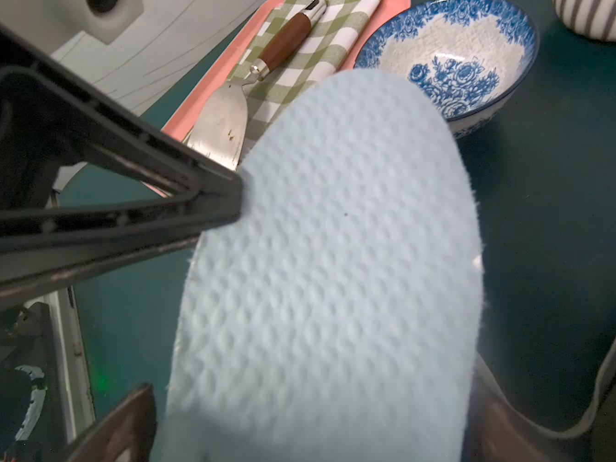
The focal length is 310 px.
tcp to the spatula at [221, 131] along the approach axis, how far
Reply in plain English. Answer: The forward offset of the spatula at [221, 131] from the gripper's fingertips along the approach axis is 28 centimeters.
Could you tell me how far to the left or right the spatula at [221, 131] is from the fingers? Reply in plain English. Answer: To line the gripper up with the spatula at [221, 131], it needs to move 9 centimeters to the left.
